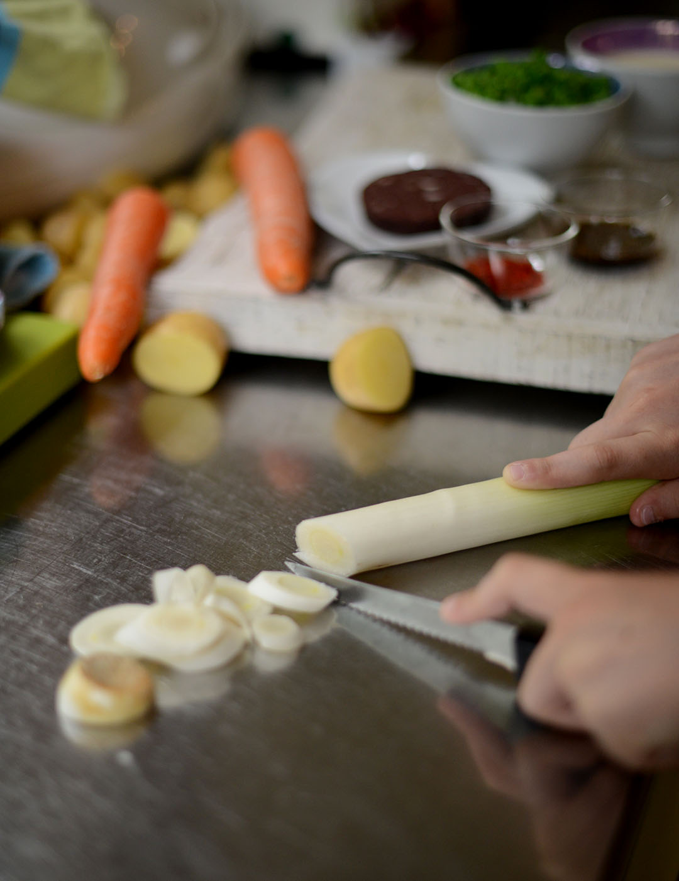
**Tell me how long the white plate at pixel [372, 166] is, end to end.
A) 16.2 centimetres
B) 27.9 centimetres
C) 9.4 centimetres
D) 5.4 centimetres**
A

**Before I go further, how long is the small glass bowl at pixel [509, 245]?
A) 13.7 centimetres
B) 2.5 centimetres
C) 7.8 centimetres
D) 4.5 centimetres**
C

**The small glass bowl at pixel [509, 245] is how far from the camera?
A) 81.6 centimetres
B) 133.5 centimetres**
A

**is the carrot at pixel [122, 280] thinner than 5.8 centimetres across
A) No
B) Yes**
B

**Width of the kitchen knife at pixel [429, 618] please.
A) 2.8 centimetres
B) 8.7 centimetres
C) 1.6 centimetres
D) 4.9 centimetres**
C

